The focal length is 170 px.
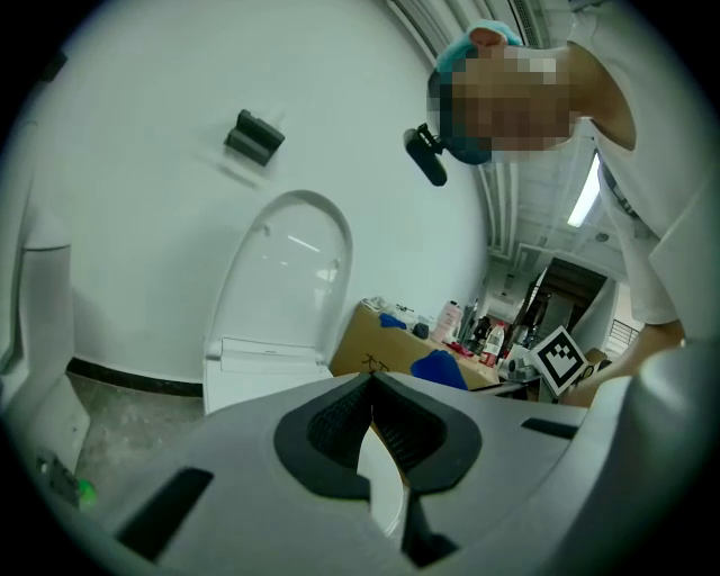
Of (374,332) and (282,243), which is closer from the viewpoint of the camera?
(282,243)

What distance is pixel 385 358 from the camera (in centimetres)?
78.4

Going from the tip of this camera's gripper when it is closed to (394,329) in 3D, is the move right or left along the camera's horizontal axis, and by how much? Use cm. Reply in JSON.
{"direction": "right", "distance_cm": 13.9}

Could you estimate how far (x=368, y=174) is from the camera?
748 mm

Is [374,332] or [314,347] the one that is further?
[374,332]

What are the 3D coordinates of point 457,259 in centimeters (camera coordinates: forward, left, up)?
(184.7, -110.5, 35.8)

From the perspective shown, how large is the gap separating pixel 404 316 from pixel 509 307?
3.88 m

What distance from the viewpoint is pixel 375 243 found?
3.054 ft

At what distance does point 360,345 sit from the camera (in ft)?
2.95

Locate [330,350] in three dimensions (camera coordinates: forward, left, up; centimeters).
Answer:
(57.7, 11.8, -21.6)

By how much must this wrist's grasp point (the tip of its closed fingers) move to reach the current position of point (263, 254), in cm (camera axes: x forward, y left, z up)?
(31.5, 28.2, 14.9)

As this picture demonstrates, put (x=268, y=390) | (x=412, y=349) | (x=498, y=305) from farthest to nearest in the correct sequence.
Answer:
(x=498, y=305) > (x=412, y=349) > (x=268, y=390)

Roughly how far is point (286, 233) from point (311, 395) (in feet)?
1.57

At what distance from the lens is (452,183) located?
1.30 m

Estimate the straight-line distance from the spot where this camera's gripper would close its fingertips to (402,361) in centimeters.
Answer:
69.4

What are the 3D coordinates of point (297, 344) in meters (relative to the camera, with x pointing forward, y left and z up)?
(0.536, 0.221, -0.186)

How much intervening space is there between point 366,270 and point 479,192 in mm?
2076

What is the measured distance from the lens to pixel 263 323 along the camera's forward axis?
0.45 m

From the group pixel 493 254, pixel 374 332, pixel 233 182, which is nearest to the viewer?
pixel 233 182

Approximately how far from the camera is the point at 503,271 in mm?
3437

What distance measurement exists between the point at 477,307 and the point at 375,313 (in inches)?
140.42

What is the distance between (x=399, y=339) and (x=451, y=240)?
1324 mm

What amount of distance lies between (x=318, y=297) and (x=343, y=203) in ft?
1.48

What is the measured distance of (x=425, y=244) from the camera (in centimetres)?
128.5

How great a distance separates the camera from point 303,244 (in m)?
0.50

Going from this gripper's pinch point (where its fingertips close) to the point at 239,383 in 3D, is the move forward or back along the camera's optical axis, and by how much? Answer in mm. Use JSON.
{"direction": "forward", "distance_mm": 208}

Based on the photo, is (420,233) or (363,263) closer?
(363,263)
